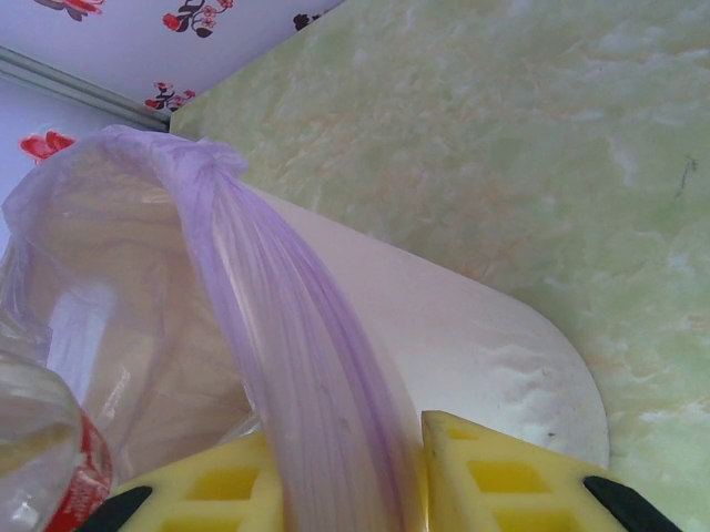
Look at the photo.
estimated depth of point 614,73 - 32.0 cm.
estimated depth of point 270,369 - 7.7 cm.
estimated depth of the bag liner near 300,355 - 7.8 cm.
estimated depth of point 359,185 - 46.9 cm.
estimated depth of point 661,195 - 29.0 cm.
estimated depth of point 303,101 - 55.3 cm.
